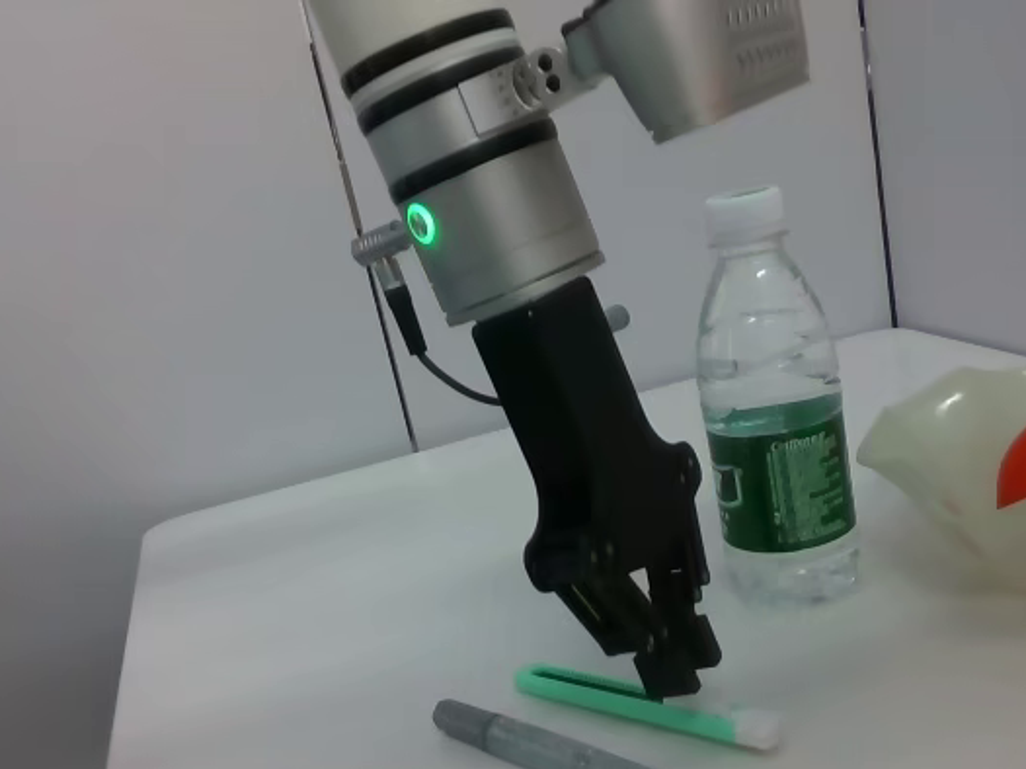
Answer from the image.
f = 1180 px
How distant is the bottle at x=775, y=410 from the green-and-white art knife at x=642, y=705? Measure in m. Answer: Approx. 0.133 meters
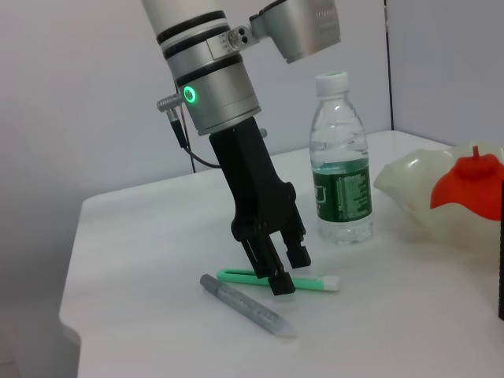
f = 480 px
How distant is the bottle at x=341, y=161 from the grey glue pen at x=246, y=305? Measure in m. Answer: Approx. 0.172 meters
